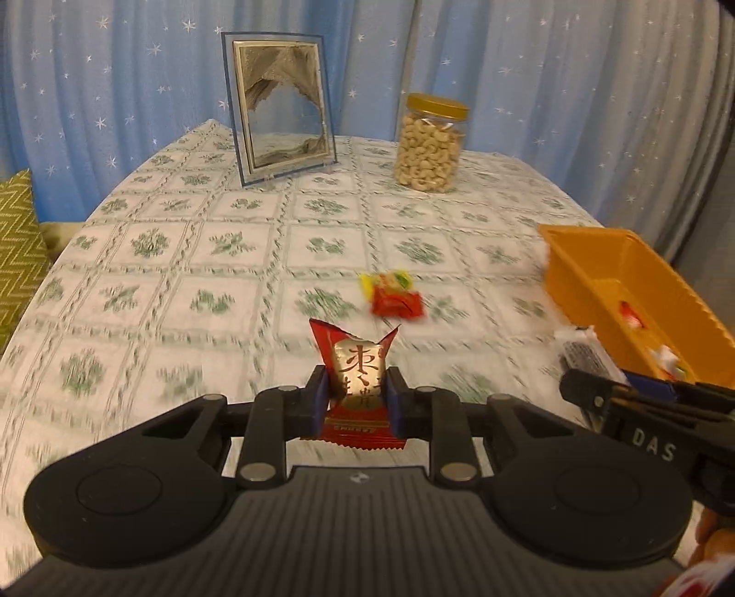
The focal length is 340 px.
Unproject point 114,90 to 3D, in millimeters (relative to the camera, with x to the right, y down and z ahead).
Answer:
(-579, -474, 552)

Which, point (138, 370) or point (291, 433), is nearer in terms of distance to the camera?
point (291, 433)

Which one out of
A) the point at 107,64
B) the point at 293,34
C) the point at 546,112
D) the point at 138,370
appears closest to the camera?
the point at 138,370

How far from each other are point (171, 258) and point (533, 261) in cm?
41.2

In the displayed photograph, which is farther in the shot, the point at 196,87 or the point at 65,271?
the point at 196,87

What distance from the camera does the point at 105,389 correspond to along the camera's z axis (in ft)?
0.641

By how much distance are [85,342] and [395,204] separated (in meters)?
0.390

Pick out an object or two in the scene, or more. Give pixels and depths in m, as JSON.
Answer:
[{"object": "orange tray", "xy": [579, 271], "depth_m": 0.266}, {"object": "gold label", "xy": [357, 368], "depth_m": 0.143}]

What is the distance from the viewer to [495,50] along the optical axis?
1.992 ft

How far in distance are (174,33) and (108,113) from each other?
252 mm

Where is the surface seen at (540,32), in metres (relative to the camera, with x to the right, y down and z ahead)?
(0.420, -0.597, 0.539)

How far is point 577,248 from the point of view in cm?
33.7

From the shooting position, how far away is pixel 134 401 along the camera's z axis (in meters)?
0.195

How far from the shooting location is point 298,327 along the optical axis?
0.269 m

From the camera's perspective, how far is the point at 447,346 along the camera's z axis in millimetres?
269

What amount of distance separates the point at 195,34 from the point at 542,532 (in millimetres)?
858

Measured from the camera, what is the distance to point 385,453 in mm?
195

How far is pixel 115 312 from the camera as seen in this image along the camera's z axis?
0.251 meters
